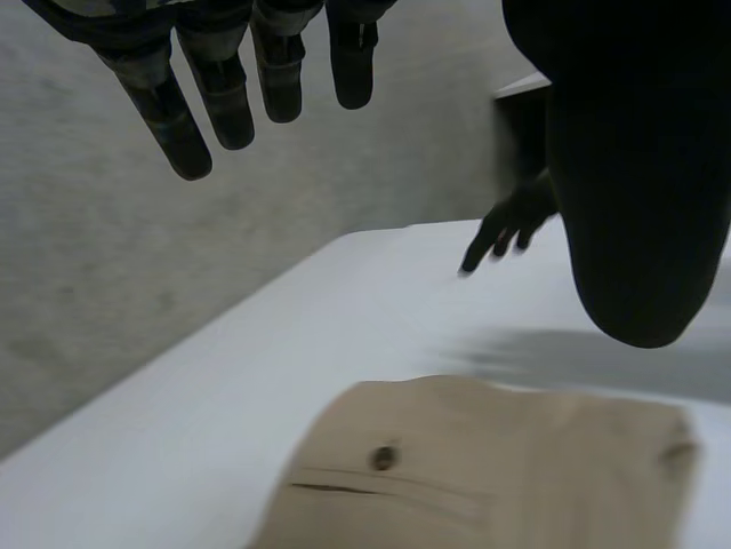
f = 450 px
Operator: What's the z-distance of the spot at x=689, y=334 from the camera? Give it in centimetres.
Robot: 38.2
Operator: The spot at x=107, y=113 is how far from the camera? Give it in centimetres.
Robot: 63.3
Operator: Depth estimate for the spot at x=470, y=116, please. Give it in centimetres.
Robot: 147.4
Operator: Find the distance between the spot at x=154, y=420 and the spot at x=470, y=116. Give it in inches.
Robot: 52.0
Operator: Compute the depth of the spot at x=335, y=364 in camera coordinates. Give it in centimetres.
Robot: 50.9
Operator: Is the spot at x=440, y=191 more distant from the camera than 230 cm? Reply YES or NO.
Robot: NO
